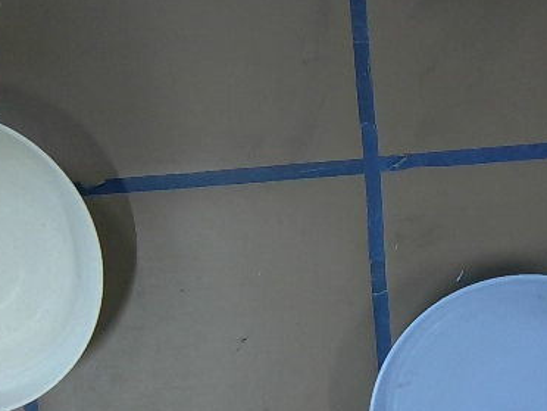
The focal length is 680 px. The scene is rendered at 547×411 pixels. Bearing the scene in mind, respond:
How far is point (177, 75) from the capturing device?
449mm

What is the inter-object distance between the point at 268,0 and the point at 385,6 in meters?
0.074

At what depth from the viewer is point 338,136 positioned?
439 mm

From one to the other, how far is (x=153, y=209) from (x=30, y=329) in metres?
0.118

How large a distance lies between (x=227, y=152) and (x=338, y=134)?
0.073 m

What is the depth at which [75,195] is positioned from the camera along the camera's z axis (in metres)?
0.437

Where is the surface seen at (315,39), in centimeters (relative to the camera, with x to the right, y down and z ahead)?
(2.7, -10.4, 43.5)

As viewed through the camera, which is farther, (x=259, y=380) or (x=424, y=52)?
(x=259, y=380)

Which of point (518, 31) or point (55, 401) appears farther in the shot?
point (55, 401)

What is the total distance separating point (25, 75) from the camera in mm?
463

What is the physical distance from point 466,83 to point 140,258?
24.1cm

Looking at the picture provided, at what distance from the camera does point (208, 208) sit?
1.492 ft

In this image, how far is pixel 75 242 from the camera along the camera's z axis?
0.458 metres

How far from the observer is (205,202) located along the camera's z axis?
45.5 centimetres

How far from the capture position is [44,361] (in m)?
0.470

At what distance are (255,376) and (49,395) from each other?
0.145 metres

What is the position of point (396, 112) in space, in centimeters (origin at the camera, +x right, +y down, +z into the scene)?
(7.8, -5.9, 43.2)

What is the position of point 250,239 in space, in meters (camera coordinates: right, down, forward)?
(-0.015, 0.022, 0.453)

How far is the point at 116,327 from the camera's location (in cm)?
47.1

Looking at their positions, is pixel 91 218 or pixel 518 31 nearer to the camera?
pixel 518 31

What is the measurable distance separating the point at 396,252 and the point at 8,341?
0.269 meters
